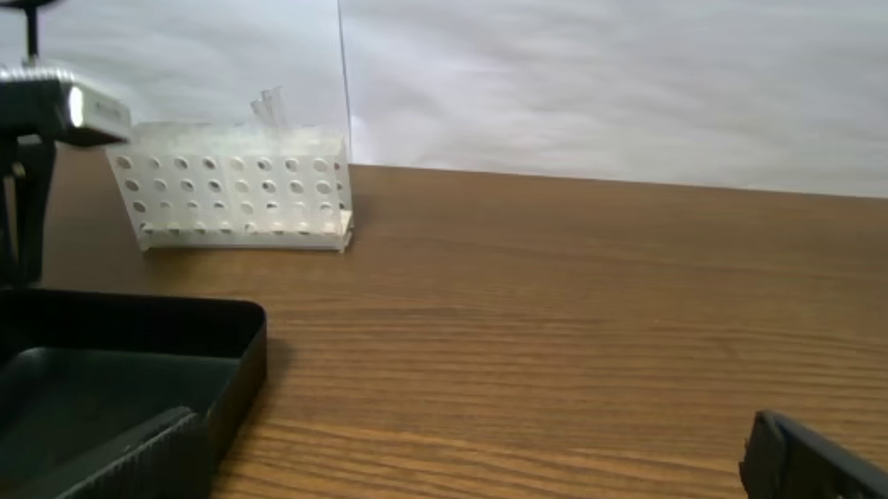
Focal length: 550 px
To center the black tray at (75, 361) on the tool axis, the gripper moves 264 mm to the left and 144 mm down.
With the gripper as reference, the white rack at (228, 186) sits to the left.
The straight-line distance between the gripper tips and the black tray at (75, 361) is 366 mm.
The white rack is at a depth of 454 mm.
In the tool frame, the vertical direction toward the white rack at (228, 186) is down.
